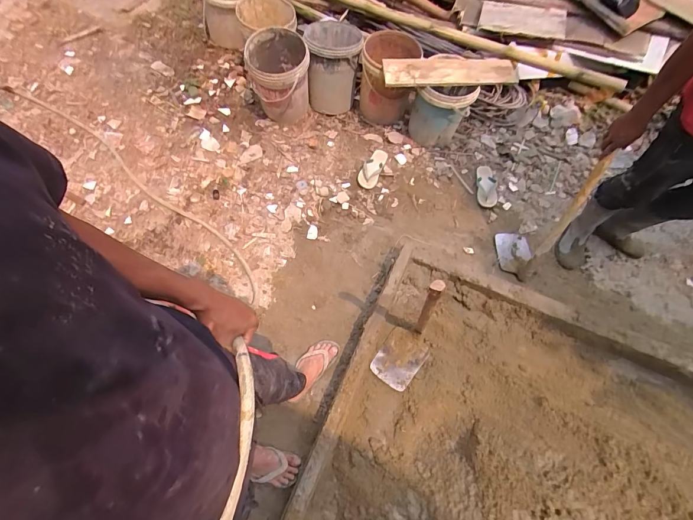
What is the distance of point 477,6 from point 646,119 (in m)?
1.430

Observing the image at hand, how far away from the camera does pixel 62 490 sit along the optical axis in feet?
0.578

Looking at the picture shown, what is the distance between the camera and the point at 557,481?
1001 millimetres

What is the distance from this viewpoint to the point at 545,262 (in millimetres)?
1620

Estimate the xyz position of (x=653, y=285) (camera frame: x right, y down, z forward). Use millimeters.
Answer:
(1390, 117, 1583)

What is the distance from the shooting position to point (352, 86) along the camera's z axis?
2019 millimetres

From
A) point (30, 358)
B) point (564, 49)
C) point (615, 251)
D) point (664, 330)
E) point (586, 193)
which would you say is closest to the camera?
point (30, 358)

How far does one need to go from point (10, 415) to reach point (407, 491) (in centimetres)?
122.5

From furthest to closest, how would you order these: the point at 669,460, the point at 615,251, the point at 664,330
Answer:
the point at 615,251, the point at 664,330, the point at 669,460

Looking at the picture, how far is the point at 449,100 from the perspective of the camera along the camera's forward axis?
5.407 feet

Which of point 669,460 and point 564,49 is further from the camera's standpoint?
point 564,49

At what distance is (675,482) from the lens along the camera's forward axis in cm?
93.7

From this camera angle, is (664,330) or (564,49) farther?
(564,49)

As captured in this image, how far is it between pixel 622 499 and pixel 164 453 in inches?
47.98

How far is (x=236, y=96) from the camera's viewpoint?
2002mm

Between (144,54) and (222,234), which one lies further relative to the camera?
(144,54)

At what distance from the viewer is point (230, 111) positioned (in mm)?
1949

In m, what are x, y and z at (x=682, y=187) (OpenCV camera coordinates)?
(1.203, -0.261, 1.254)

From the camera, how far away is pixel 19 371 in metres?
0.161

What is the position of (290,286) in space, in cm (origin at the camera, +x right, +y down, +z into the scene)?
(-24.2, 11.7, 151.9)

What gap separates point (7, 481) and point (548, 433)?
1.335m

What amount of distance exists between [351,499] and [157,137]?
1834 mm

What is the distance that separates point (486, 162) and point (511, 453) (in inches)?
54.80
